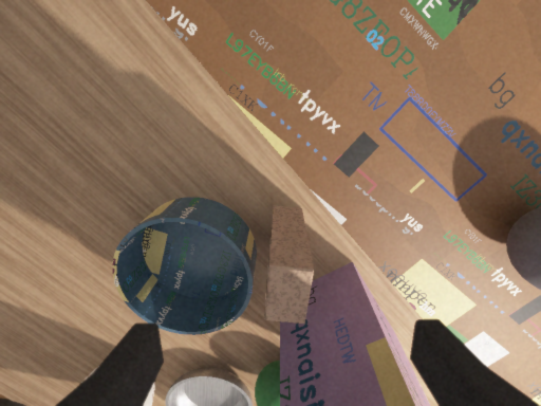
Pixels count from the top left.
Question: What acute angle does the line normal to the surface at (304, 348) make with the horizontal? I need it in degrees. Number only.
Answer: 0

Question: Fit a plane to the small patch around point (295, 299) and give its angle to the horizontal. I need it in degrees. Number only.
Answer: 0

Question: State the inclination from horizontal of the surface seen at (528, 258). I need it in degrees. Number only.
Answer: 78

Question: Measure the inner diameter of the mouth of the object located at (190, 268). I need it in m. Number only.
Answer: 0.082

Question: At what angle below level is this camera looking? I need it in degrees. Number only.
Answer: 69

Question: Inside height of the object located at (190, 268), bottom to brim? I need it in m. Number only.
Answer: 0.033

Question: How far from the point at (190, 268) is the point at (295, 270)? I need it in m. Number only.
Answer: 0.113

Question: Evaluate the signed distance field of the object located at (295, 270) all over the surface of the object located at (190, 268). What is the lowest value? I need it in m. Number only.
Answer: 0.010

